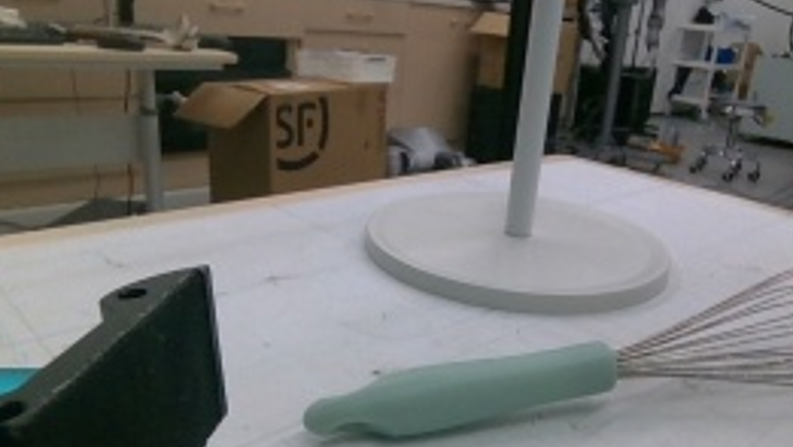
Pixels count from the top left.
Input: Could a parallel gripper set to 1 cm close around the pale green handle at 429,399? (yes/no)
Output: no
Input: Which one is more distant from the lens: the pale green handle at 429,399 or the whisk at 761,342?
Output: the whisk
